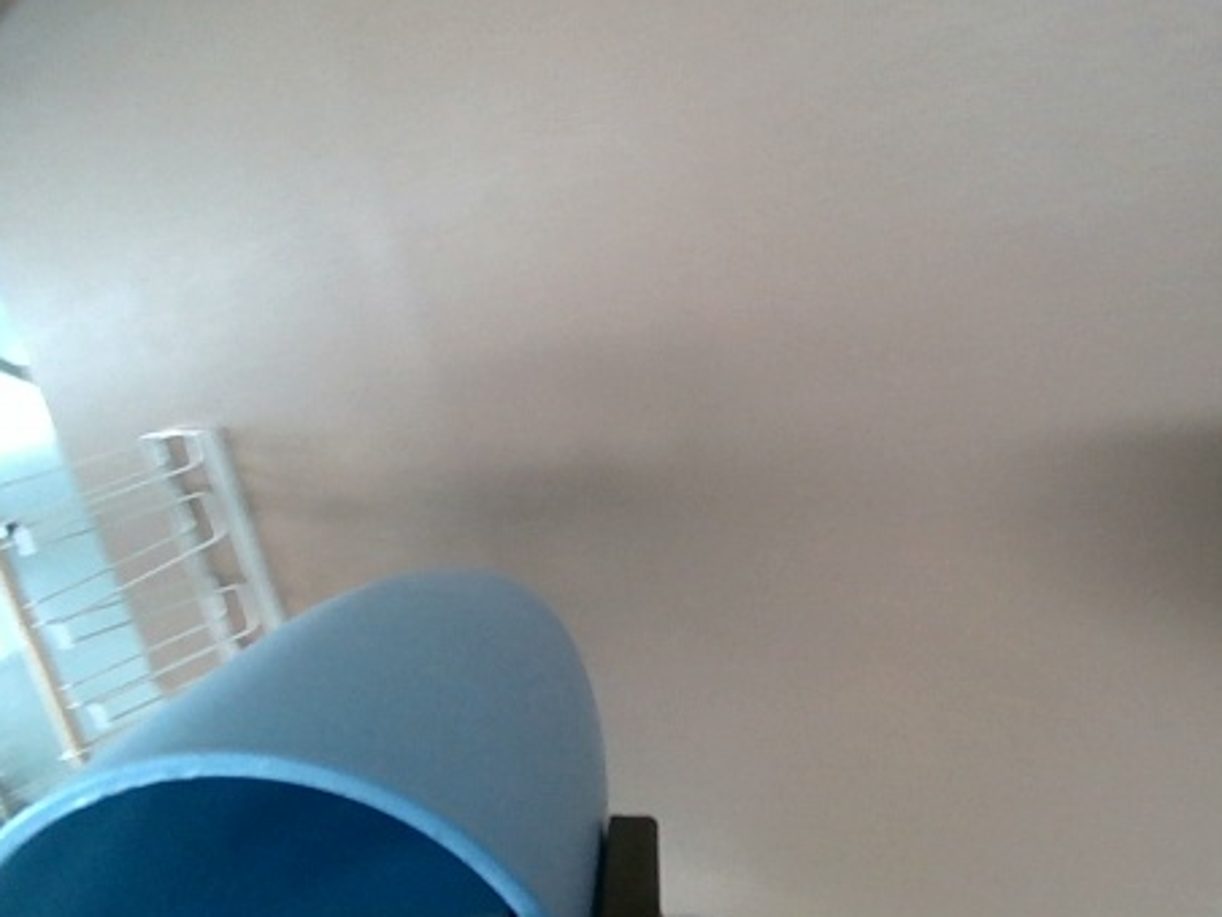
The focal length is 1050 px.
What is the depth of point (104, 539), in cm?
120.0
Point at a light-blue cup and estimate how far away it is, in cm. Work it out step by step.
Location: (382, 780)
Edges: (2, 830), (596, 861)
Apparent size = sqrt((596 - 2)^2 + (861 - 830)^2) = 595 px
Actual size ≈ 7.0 cm
Depth = focal length * actual size / apparent size = 1050 * 7.0 / 595 = 12.4 cm
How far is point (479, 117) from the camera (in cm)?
52.3
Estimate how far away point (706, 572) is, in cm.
52.7
